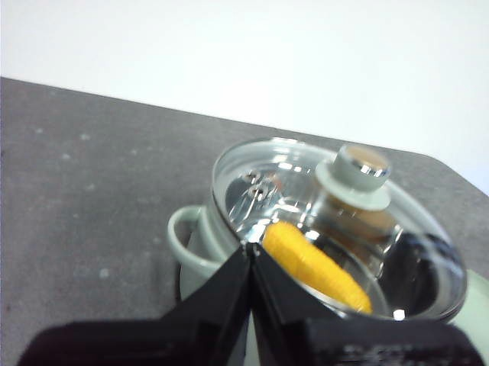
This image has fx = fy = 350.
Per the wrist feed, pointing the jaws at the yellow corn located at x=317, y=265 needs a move down.
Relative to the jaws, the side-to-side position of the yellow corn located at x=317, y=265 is 2.4 inches right.
